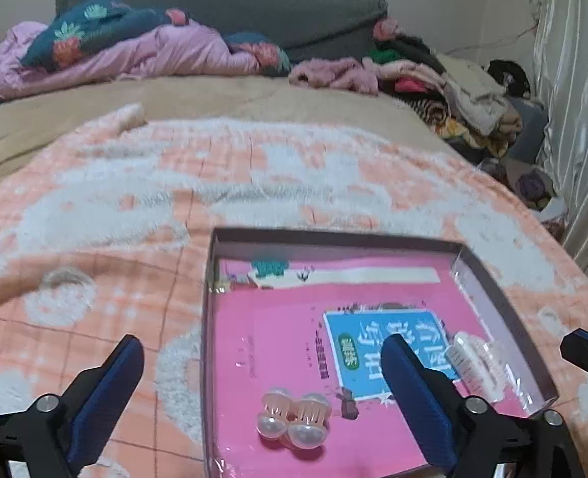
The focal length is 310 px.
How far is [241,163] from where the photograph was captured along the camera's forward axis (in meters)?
0.494

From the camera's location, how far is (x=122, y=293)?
0.241 metres

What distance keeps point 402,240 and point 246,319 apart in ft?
0.641

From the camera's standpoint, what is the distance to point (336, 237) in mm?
320

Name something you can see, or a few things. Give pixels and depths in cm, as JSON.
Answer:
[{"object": "shallow box", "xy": [338, 235], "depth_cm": 32.0}]

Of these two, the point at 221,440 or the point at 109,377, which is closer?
the point at 109,377

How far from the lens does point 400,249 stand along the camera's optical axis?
344 millimetres

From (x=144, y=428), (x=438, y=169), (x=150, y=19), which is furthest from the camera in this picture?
(x=150, y=19)

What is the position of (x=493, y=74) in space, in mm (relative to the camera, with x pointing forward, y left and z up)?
(1546, -1337, 1082)

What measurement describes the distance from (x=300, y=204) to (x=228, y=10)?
173.0 centimetres

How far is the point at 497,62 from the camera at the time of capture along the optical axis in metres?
1.532

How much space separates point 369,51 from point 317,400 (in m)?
2.079

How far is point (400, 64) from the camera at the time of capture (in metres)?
1.407

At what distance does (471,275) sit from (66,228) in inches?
19.04

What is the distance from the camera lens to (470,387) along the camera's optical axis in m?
0.216

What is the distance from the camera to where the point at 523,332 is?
0.251 m

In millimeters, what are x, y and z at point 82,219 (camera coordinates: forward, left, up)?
(314, 251, 27)

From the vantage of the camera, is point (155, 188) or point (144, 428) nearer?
point (144, 428)
